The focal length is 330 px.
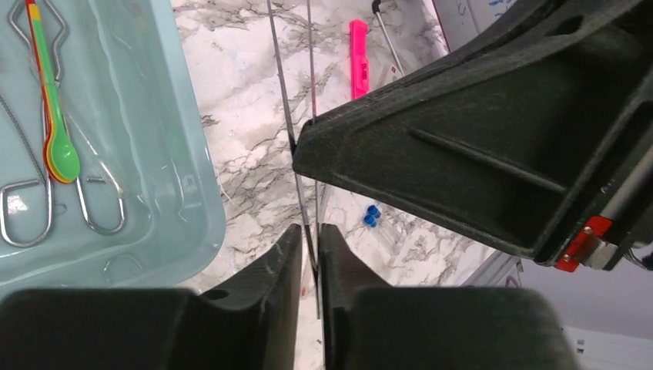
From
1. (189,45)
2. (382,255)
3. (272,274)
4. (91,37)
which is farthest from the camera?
(382,255)

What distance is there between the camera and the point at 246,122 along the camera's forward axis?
37.1cm

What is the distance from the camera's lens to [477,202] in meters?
0.109

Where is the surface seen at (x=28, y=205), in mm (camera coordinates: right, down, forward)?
(-227, 12, 249)

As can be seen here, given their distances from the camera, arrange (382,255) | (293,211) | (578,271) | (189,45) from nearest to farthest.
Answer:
(189,45) < (293,211) < (382,255) < (578,271)

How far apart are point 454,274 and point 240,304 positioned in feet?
2.026

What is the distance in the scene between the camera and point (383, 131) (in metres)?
0.098

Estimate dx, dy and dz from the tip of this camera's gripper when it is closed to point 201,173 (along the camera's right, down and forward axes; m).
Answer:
(-0.067, -0.028, 0.042)

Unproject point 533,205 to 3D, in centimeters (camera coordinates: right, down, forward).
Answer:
(6.3, 0.5, 10.3)

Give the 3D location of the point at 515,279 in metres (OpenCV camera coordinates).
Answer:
(0.430, 0.209, 0.767)

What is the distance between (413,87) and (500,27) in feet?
0.137

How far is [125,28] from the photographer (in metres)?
0.302

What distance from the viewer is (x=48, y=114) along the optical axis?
0.829ft

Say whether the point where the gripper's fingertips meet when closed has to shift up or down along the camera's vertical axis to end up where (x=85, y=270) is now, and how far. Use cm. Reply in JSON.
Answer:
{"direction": "down", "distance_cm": 4.8}

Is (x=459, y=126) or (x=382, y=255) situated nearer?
(x=459, y=126)

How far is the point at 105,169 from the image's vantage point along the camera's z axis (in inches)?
11.08

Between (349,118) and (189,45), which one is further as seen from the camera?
(189,45)

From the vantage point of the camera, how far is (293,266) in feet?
0.366

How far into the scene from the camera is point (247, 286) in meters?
0.079

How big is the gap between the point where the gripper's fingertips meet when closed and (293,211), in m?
0.254

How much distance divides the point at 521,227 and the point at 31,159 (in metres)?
0.323

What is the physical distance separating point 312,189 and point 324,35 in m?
0.214

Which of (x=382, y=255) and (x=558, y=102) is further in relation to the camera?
(x=382, y=255)

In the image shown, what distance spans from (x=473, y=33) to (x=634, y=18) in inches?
19.08

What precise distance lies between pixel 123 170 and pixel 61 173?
4.6 centimetres

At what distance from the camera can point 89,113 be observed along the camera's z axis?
0.903 feet

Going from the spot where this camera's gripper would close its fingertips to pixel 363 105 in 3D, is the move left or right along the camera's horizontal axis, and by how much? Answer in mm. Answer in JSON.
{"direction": "right", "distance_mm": 17}
